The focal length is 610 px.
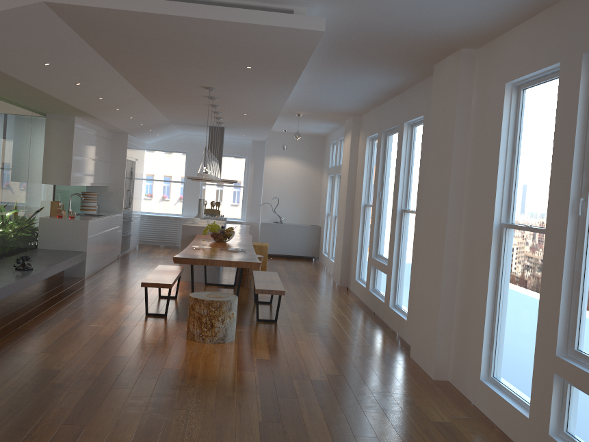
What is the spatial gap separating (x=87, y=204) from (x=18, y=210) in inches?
99.5

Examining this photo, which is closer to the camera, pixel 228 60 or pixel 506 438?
pixel 506 438

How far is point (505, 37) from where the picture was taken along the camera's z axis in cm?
431

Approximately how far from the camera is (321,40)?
4.94m

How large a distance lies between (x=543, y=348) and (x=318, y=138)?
10.3 metres

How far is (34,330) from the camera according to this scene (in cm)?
560

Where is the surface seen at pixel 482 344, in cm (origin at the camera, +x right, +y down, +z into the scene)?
(135, 89, 436)

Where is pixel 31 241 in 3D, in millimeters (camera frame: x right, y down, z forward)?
(-3596, 284, 8348)

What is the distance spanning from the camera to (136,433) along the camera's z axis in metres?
3.52

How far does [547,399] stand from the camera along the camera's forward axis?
135 inches

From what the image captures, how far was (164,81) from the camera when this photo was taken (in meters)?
6.51

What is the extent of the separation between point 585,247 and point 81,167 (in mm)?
7564

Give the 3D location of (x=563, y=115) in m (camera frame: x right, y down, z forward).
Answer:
(1.55, -0.60, 3.45)

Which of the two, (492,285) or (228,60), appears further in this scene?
(228,60)

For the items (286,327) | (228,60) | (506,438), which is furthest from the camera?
(286,327)

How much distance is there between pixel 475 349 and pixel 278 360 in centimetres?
166

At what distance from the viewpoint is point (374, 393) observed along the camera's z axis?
4.52 m

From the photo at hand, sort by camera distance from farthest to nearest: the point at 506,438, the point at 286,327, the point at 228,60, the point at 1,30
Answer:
the point at 286,327
the point at 228,60
the point at 1,30
the point at 506,438

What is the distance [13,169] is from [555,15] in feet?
20.9

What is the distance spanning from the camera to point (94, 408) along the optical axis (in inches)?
152

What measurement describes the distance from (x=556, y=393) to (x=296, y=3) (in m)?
2.89

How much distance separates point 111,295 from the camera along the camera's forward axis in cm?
750

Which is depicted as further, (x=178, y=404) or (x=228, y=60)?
(x=228, y=60)
